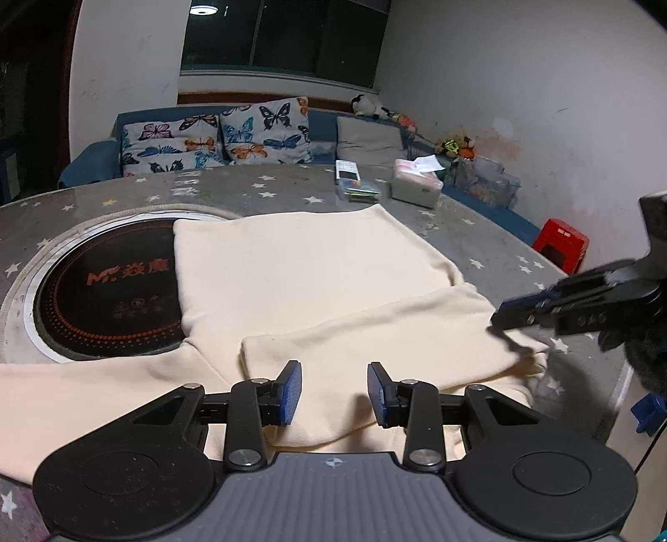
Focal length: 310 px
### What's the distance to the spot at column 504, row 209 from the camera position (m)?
~1.9 m.

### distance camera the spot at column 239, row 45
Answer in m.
~2.0 m.

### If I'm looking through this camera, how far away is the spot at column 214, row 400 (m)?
~0.1 m.

